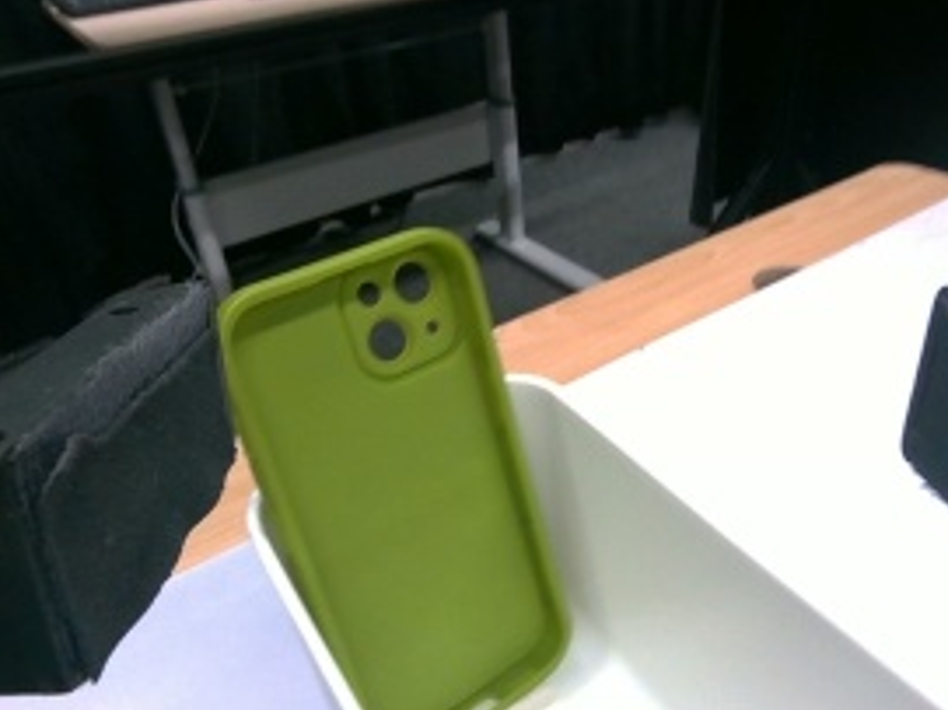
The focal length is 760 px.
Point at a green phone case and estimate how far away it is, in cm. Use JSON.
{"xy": [404, 522], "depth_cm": 22.4}
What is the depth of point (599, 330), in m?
0.476
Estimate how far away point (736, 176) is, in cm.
157.8
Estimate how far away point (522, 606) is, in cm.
25.2
